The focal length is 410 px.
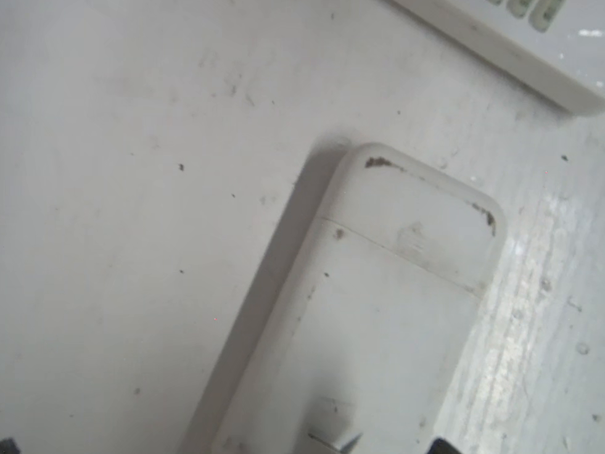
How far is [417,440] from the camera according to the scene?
0.426ft

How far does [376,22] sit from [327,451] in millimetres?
135

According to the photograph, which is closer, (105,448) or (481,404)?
(105,448)

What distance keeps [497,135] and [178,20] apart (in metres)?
0.119

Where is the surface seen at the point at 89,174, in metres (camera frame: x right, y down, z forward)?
(-0.074, -0.017, 0.132)

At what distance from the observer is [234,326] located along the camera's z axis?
13.6cm

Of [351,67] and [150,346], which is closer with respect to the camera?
[150,346]

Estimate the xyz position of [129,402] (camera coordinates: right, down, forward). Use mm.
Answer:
(-57, 53, 127)

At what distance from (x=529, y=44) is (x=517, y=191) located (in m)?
0.044

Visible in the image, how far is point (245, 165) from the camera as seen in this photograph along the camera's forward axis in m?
0.142

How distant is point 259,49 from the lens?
148mm

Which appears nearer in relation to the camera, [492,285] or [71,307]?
[71,307]

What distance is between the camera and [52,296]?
126 millimetres

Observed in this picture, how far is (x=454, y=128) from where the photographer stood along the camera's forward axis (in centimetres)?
15.7

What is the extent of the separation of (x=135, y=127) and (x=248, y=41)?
5.0cm

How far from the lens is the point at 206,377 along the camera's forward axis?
0.437 ft

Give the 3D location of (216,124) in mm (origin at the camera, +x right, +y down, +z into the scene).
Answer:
(-31, -34, 142)

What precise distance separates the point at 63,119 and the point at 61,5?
4.1 centimetres

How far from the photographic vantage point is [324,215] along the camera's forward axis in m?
0.132

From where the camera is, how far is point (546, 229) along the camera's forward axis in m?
0.159

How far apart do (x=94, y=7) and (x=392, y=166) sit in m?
0.117
